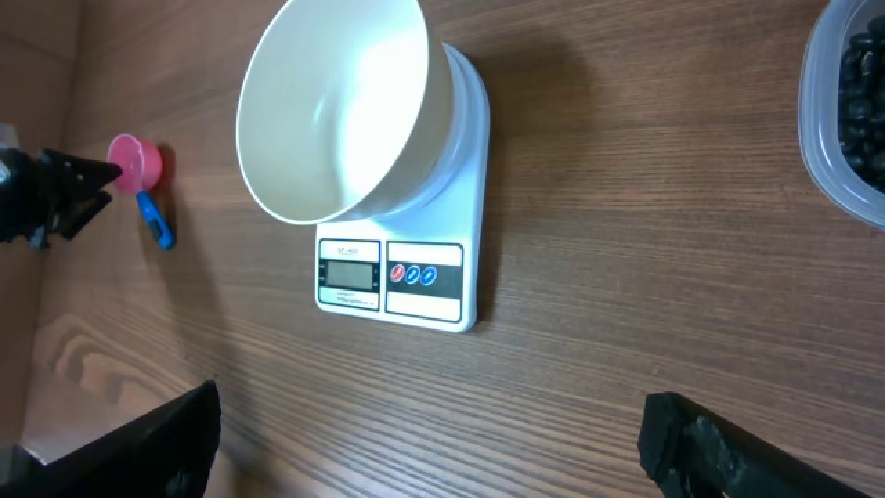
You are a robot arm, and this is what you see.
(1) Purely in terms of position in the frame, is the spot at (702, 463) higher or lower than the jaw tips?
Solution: Lower.
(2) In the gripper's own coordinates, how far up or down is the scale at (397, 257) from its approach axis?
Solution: 76 millimetres down.
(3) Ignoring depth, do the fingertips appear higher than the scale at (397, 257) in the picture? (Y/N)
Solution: N.
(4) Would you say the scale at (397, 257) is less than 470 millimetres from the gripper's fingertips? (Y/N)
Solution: Y.
